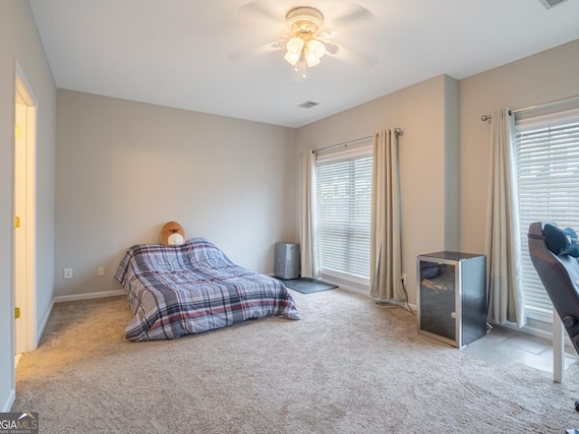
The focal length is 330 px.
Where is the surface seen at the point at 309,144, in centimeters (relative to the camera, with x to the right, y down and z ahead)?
(34, -120, 545)

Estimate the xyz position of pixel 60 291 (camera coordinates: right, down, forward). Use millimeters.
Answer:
(-2804, 912, 4094)

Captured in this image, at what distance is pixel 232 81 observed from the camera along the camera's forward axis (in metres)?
3.71

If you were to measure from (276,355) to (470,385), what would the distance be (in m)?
1.40

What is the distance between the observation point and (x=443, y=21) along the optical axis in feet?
8.15

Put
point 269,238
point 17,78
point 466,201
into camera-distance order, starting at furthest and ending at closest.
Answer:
point 269,238
point 466,201
point 17,78

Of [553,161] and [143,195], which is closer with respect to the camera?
[553,161]

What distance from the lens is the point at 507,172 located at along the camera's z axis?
3025 millimetres

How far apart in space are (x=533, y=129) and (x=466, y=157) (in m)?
0.64

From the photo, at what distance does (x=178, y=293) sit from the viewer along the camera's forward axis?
3.12 m

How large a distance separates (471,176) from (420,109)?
93 centimetres

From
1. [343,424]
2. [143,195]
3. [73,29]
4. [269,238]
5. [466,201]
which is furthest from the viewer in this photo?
[269,238]

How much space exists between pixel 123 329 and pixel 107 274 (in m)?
1.41

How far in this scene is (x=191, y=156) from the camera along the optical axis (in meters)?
4.86

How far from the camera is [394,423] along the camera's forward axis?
1777mm

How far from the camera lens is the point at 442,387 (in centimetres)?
213

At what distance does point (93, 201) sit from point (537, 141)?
5.00 metres

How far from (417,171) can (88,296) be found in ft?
14.2

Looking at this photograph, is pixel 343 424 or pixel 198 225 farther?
pixel 198 225

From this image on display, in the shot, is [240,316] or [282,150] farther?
[282,150]

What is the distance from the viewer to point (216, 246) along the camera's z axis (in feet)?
16.3

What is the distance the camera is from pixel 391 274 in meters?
3.93

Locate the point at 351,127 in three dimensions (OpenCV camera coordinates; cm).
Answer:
(88, -127, 460)
